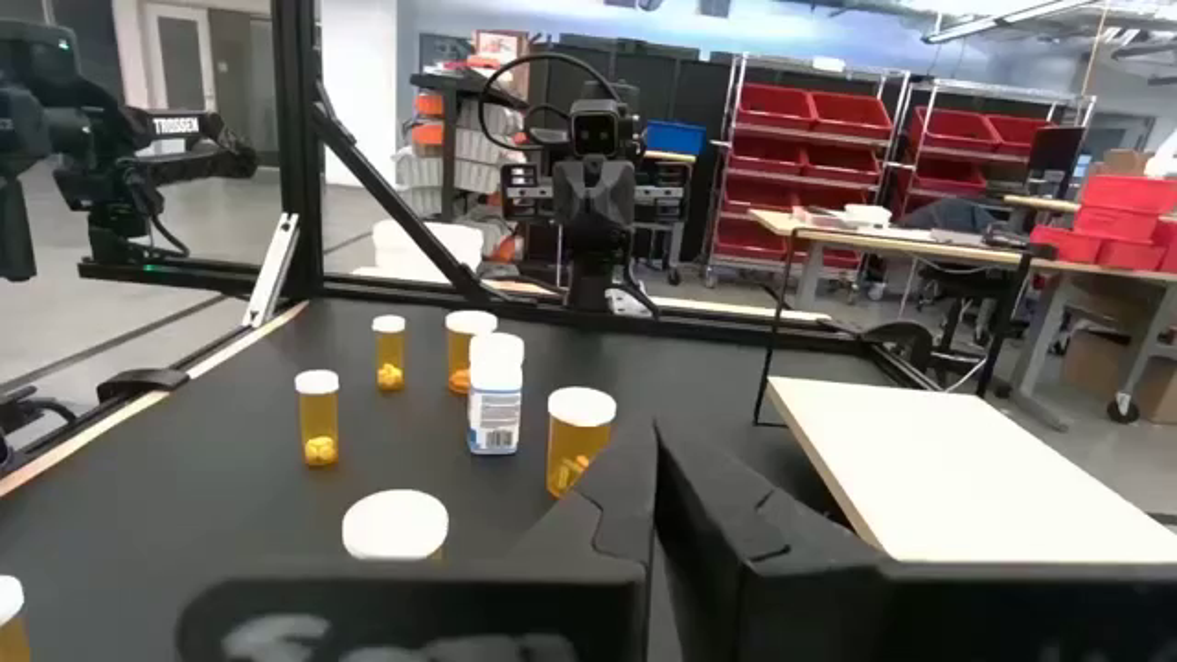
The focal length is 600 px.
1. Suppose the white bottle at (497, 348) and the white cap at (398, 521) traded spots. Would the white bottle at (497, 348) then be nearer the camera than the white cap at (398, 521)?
yes
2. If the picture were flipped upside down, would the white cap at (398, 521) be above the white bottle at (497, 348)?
yes
